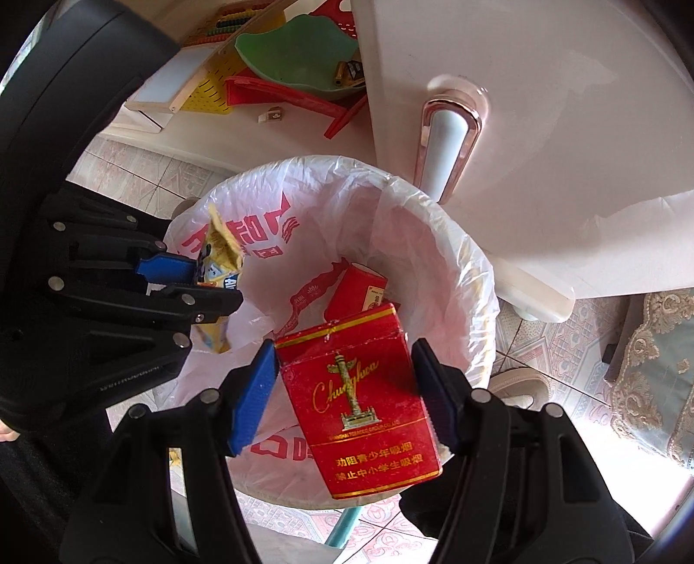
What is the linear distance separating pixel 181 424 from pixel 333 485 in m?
0.075

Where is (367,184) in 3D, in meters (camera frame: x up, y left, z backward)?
(0.058, -0.012, -0.158)

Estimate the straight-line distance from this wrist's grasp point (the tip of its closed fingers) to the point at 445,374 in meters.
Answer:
0.055

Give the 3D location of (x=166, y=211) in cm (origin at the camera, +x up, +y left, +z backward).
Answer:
(15.1, 40.5, -48.2)

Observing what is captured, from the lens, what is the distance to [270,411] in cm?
22.8

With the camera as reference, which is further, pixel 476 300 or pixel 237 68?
pixel 237 68

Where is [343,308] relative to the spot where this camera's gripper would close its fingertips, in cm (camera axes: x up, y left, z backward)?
(0.0, 0.7, -19.7)

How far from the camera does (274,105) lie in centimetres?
34.2

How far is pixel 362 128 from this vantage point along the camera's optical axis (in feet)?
1.015

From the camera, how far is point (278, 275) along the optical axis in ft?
0.980

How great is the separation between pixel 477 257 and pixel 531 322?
1.038 feet

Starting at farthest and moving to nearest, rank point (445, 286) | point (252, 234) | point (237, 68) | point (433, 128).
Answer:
1. point (237, 68)
2. point (252, 234)
3. point (445, 286)
4. point (433, 128)

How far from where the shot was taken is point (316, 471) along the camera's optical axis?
177 millimetres

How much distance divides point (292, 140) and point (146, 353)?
0.340 m

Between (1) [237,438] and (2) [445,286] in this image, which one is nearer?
(1) [237,438]

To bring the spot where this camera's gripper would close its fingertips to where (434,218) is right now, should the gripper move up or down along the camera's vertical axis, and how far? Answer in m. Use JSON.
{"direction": "up", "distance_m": 0.070}

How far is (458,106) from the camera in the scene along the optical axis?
0.091 meters

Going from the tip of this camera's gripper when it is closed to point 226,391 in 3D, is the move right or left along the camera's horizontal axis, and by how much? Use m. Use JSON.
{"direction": "left", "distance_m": 0.042}

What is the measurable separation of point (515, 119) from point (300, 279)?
297mm

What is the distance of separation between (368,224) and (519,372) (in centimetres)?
32.0

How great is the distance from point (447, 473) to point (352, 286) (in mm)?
238

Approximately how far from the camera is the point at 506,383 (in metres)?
0.312

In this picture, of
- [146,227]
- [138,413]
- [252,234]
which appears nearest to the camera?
[138,413]

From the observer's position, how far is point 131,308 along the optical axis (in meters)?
0.071

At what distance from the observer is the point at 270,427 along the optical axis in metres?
0.213

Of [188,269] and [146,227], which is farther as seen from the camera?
[146,227]

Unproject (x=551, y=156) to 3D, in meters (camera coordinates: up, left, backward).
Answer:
(0.061, -0.102, -0.094)
